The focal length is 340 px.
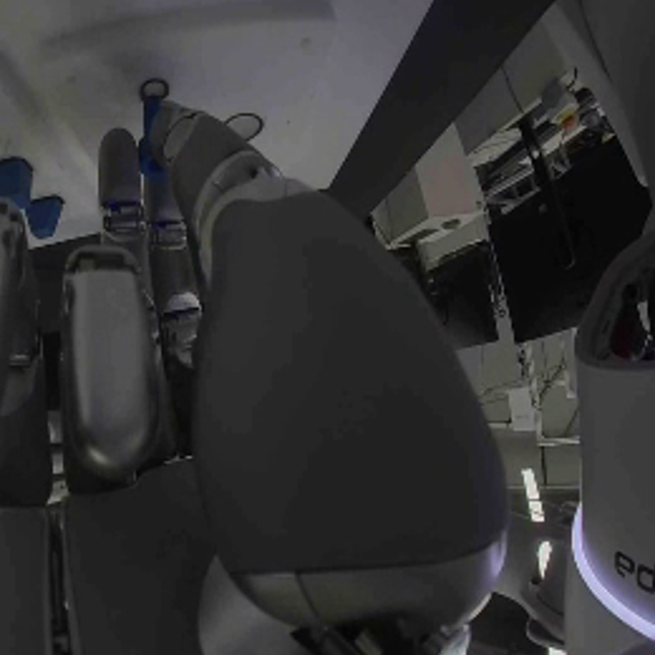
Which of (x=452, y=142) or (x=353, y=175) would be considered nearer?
(x=353, y=175)

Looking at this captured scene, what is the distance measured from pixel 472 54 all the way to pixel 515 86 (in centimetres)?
92.9

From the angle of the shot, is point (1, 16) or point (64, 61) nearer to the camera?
point (1, 16)

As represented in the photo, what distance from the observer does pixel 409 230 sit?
62.26 inches

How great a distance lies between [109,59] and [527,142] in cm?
114.4

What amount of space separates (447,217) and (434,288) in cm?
32.1

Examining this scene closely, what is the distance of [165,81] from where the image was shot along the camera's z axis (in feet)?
0.344

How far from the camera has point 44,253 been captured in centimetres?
21.1

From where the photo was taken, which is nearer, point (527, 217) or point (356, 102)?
point (356, 102)

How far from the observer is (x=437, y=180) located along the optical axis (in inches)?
59.87

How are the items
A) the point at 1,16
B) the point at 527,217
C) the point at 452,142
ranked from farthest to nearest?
the point at 452,142 → the point at 527,217 → the point at 1,16

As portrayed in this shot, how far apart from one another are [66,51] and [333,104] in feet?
0.443

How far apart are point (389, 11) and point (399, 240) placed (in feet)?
5.300

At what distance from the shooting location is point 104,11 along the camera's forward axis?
0.071 m

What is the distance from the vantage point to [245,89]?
5.01 inches

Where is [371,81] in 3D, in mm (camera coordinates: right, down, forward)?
(28, -102, 163)

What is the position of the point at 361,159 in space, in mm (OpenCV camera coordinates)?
(30, -103, 254)

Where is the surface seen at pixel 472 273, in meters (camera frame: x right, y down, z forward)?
(0.749, -0.197, 1.695)

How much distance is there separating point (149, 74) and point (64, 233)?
15.3 centimetres

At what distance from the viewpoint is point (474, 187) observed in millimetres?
1679

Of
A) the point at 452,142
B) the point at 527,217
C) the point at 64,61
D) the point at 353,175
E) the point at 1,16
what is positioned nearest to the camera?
the point at 1,16

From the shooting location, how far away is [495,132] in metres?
0.944

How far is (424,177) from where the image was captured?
146.6 centimetres
